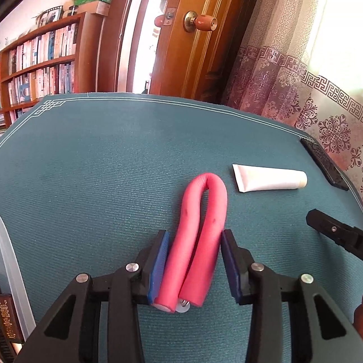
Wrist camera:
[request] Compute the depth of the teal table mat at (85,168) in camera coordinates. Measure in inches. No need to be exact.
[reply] 6 in.
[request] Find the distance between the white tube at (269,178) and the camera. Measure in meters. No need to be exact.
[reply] 0.17 m.
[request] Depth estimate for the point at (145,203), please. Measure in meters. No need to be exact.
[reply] 0.15 m.
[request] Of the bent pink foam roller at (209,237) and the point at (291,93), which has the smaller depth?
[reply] The bent pink foam roller at (209,237).
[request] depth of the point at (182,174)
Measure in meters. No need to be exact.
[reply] 0.18 m.
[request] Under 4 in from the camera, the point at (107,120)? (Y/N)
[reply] N.
